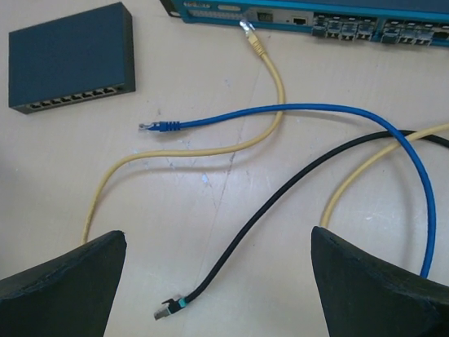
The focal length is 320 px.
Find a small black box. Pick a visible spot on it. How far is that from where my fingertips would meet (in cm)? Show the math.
Where the fingertips would meet: pixel (217, 237), depth ≈ 14.9 cm
Small black box: pixel (72, 59), depth ≈ 37.1 cm
Ahead = object depth - fingertip depth = 37.1 - 14.9 = 22.2 cm
Right of the fingertips ≈ -17.7 cm
Down from the fingertips ≈ -17.8 cm
Distance = √(ahead² + right² + down²) = √(22.2² + (-17.7)² + (-17.8)²) = 33.5 cm
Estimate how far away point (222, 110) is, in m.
0.349
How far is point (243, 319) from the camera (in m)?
0.318
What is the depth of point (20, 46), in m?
0.391
